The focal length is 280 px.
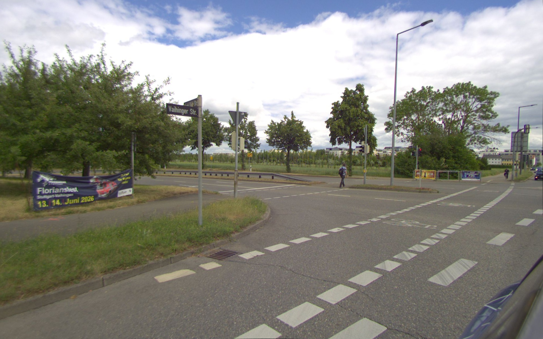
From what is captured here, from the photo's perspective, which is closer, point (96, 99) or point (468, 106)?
point (96, 99)

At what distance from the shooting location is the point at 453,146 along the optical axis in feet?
110

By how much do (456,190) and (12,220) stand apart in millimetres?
20527

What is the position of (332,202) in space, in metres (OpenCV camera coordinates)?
(2.85, 1.54, 12.44)

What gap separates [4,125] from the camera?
10.1 metres

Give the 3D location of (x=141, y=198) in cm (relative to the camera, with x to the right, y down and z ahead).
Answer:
(-520, 127, 1152)

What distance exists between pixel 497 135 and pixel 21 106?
49350 mm

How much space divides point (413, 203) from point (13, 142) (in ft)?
48.8

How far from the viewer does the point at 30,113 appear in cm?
1016

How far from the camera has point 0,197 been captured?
9.81 m

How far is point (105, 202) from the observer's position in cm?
944

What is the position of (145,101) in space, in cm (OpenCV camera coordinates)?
(-557, -284, 1281)

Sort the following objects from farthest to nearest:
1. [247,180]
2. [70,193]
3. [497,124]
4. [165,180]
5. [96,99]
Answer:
1. [497,124]
2. [165,180]
3. [247,180]
4. [96,99]
5. [70,193]

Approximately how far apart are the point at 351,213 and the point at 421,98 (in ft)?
122

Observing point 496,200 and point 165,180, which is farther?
point 165,180

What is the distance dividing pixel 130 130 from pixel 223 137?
141 ft

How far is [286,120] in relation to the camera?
42.3m

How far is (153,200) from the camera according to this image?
38.9ft

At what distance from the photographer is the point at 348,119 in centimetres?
3423

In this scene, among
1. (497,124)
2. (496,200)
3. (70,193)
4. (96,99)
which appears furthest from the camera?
(497,124)

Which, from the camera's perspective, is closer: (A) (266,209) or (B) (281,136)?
(A) (266,209)

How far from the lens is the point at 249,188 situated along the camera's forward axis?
69.2ft

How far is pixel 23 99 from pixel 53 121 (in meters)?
3.61
